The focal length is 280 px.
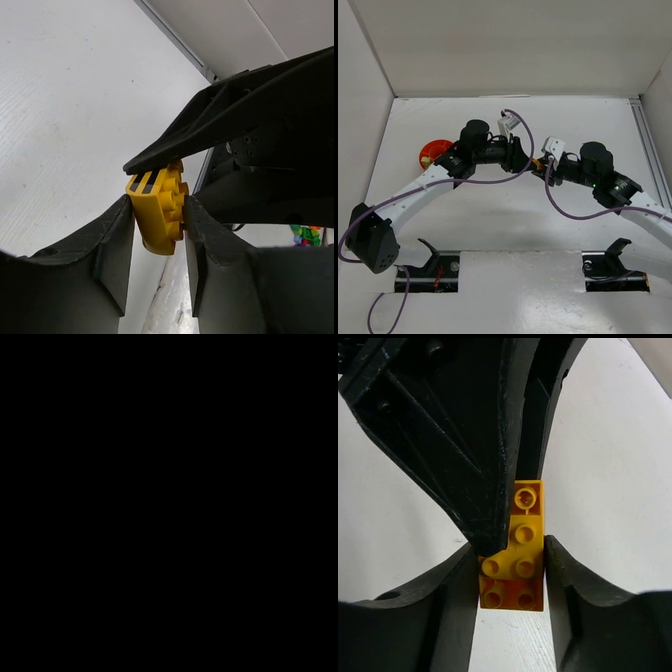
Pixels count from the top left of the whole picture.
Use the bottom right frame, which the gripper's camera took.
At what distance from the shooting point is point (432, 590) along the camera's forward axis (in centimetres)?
7.9

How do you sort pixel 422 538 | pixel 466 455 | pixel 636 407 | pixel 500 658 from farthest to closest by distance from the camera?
pixel 636 407, pixel 422 538, pixel 500 658, pixel 466 455

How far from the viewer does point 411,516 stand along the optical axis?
15.22 inches

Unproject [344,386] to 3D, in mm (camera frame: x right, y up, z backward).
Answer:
(-56, 41, -99)

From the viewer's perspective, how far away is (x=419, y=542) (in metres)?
0.38

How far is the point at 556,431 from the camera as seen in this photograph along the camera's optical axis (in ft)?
1.57

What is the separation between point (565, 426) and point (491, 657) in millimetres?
381

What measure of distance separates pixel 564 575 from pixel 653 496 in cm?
44.0

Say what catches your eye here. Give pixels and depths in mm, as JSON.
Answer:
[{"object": "yellow brick", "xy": [524, 539], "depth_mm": 126}, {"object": "orange brick", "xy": [511, 595], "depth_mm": 131}]

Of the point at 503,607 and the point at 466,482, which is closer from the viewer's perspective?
the point at 466,482

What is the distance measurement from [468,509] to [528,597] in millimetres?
53

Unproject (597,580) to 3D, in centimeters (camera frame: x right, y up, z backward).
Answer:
(2.9, -2.4, -8.4)

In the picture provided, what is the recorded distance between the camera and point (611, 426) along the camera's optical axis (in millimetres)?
504

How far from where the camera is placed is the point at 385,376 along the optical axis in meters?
0.10

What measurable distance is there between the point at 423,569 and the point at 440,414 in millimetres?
300

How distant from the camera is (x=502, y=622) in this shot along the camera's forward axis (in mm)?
349

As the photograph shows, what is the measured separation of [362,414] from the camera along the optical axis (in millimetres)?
99

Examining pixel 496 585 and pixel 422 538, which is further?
pixel 422 538
